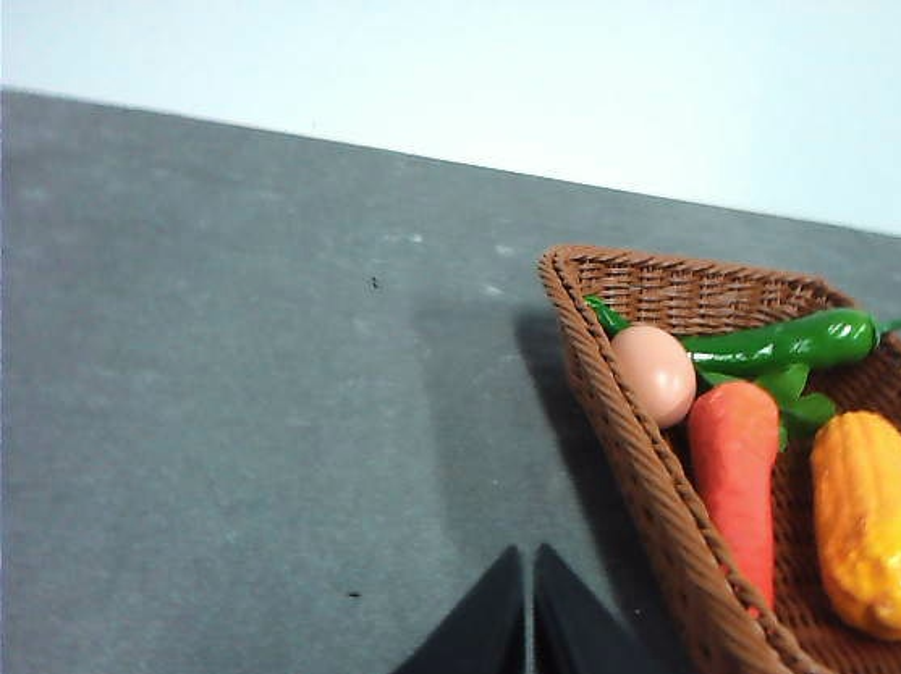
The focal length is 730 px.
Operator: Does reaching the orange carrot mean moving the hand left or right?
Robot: right
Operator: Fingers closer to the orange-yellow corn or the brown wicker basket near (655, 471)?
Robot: the brown wicker basket
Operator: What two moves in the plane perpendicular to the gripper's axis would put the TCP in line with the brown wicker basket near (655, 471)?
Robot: right by 4.3 cm, down by 4.6 cm
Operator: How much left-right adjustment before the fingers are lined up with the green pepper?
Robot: right by 13.6 cm
